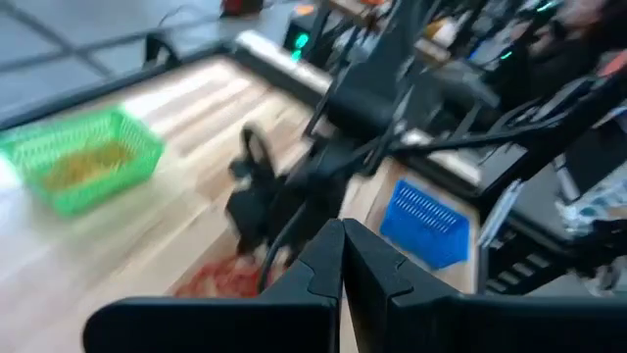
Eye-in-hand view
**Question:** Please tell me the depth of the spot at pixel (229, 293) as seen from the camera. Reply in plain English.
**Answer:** The spot at pixel (229, 293) has a depth from the camera of 40.2 centimeters.

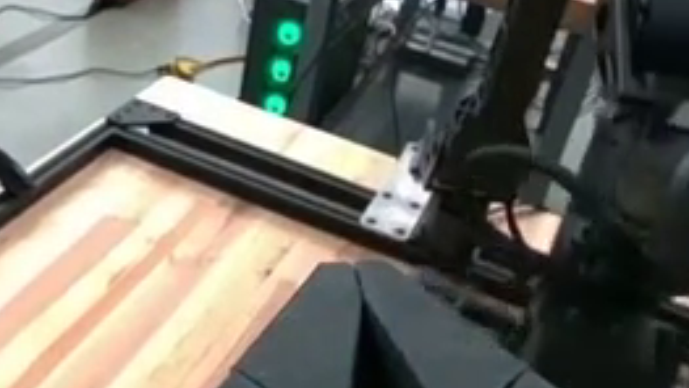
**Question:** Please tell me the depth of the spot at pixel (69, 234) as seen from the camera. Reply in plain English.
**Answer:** The spot at pixel (69, 234) has a depth from the camera of 76.9 centimeters.

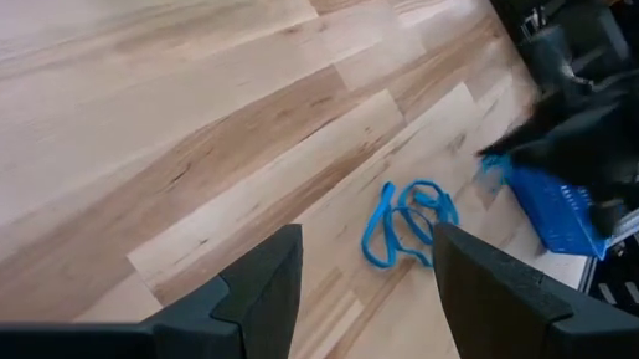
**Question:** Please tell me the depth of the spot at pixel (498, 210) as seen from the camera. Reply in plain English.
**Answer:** The spot at pixel (498, 210) has a depth from the camera of 46.0 centimeters.

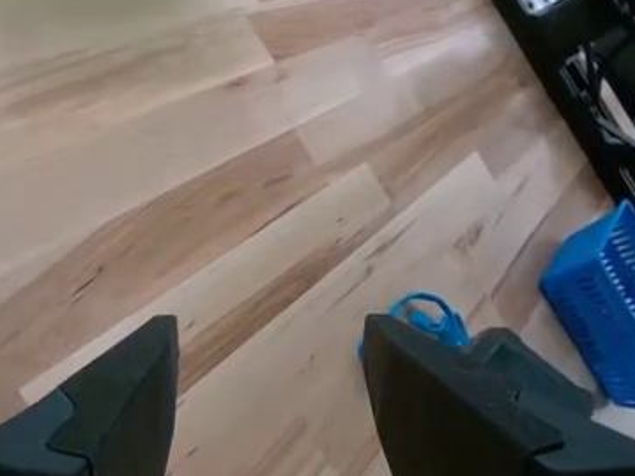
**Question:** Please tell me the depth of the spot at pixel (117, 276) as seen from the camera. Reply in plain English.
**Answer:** The spot at pixel (117, 276) has a depth from the camera of 26.1 centimeters.

